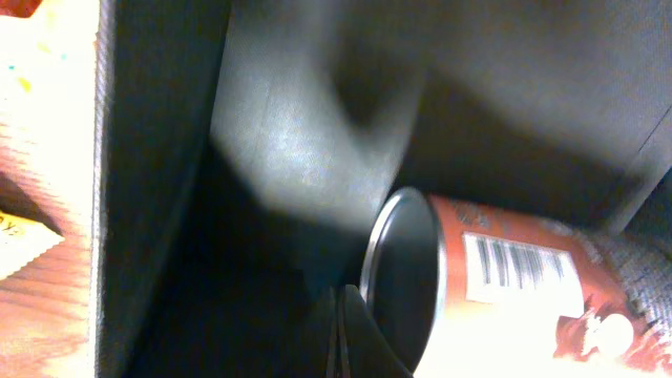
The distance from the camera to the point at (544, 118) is 137 mm.
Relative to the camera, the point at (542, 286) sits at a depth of 96 mm.
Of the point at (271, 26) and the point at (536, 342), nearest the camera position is the point at (536, 342).
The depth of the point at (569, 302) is 95 mm.
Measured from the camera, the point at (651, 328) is 96 mm away.
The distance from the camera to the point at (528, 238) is 106 mm.
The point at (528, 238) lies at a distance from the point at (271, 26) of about 110 mm.
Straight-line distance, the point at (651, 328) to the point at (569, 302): 25 mm.
